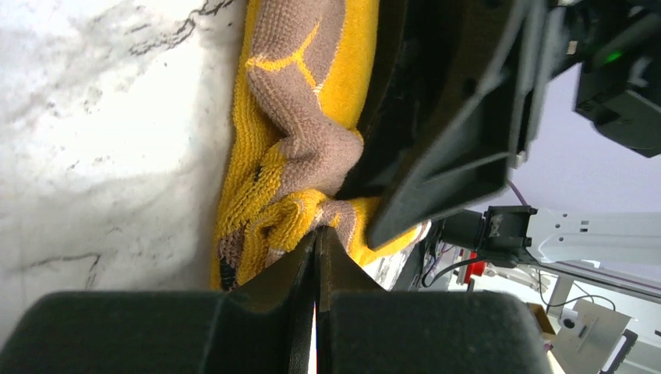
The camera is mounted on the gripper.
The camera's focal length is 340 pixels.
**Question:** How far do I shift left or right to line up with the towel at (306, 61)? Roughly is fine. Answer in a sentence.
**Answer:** To be in line with the towel, the fingertips should slide 2mm to the left.

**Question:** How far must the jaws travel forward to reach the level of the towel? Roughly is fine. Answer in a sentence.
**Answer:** Measured along the approach axis, the fingertips are short of the towel by 32mm.

